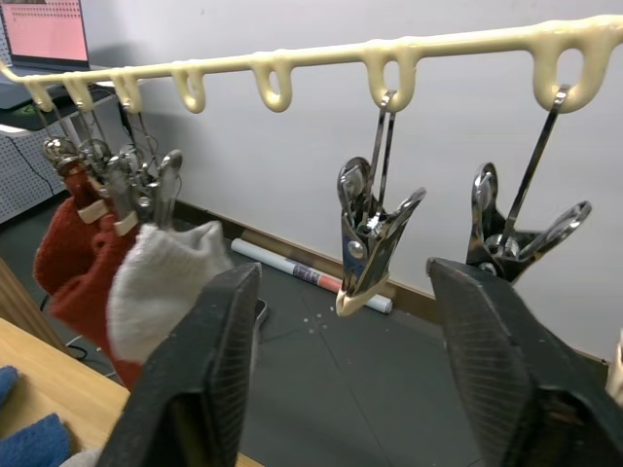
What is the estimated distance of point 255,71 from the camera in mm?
158

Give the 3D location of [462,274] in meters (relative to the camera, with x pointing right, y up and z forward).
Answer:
(0.035, -0.010, 0.090)

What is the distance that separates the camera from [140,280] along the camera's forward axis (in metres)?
0.204

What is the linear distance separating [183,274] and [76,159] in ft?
0.284

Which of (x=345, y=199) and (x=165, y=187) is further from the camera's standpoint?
(x=165, y=187)

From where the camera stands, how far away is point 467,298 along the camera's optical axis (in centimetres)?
8.3

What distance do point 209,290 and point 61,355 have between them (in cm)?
35.9

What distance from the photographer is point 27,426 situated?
0.293m

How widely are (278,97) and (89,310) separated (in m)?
0.162

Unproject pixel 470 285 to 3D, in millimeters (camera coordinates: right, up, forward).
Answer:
(35, -12, 83)

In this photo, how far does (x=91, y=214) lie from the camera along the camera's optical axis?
21.7 centimetres

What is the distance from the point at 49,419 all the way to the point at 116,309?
0.178 metres

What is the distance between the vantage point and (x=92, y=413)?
31.1 centimetres

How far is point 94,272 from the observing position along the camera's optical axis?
215 millimetres

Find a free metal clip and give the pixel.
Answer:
(368, 238)

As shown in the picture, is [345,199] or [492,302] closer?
[492,302]

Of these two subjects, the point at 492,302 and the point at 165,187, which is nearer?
the point at 492,302

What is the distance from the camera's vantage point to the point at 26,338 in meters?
0.367
